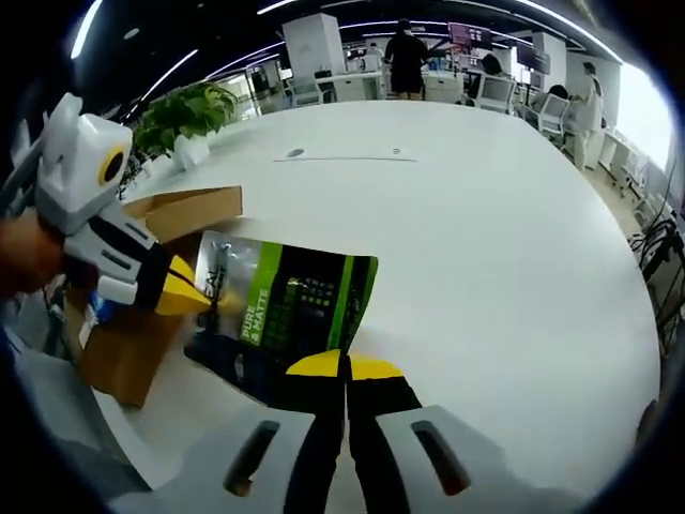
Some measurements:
[request] Point (240,348) or point (318,362), farther from camera?
[reply] point (240,348)
[request] Point (193,208) or point (230,374), farther from camera?
[reply] point (193,208)
[request] Point (340,58) or point (493,387), farther from camera?
[reply] point (340,58)
[request] For the log: distance between point (340,58) and point (230,374)? Use m.
[reply] 6.067
[request] camera to point (270,79) distance pls
Use m.
[reply] 4.337
